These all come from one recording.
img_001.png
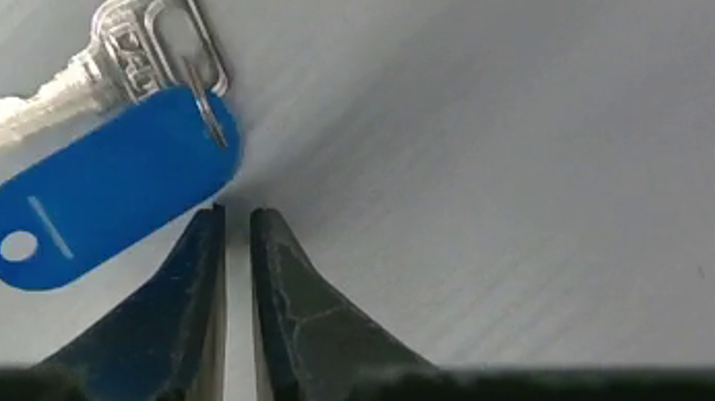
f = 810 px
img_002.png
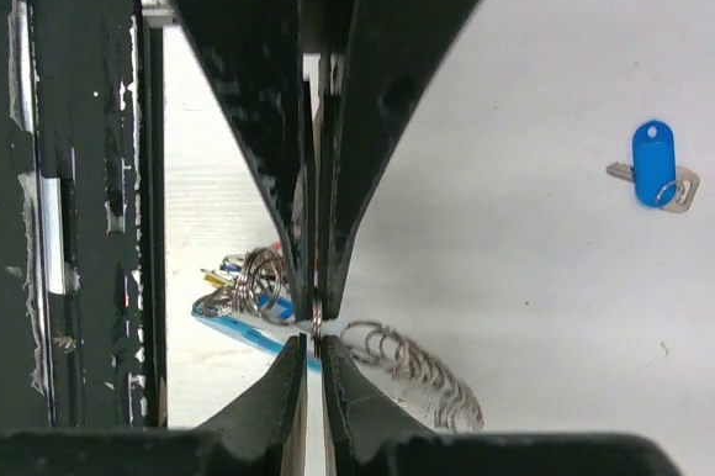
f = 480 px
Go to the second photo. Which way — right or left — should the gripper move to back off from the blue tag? left
